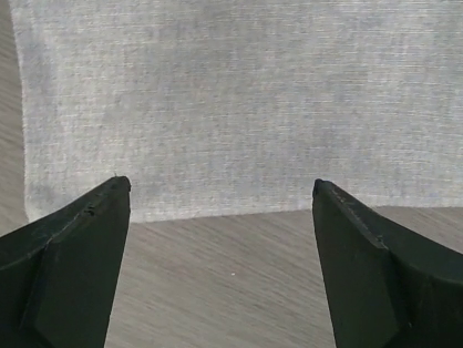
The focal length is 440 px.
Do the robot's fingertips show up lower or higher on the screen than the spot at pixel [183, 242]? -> Higher.
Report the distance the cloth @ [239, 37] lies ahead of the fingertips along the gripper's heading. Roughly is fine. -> About 11 cm.
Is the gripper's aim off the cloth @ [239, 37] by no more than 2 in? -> Yes.
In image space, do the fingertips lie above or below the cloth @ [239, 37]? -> Below.
